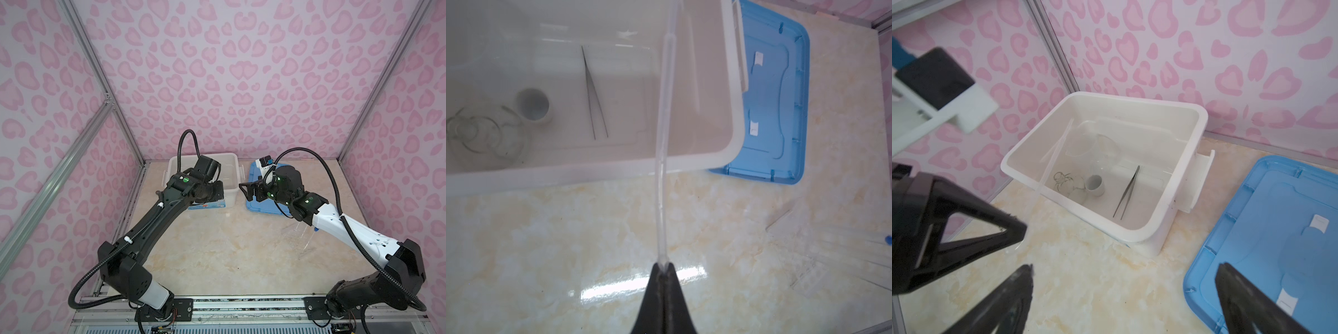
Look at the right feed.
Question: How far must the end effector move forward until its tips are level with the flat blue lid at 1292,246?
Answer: Approximately 6.0 inches.

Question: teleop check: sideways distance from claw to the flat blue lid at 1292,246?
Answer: Close to 10.7 inches right.

